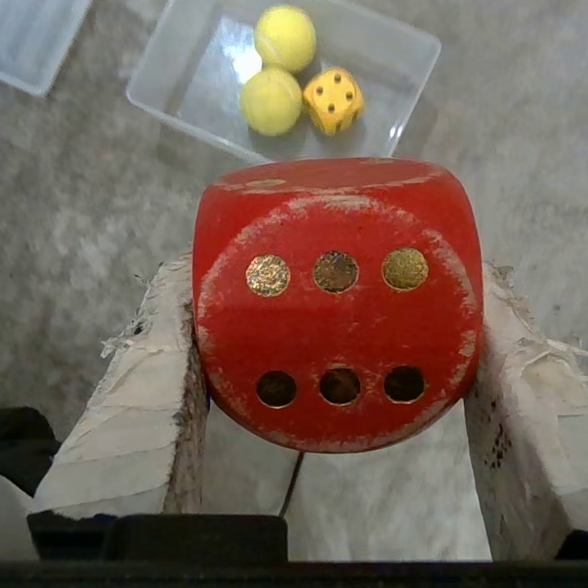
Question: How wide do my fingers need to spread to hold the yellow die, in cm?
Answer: 5 centimeters.

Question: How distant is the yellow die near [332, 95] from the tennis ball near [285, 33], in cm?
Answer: 8 centimeters.

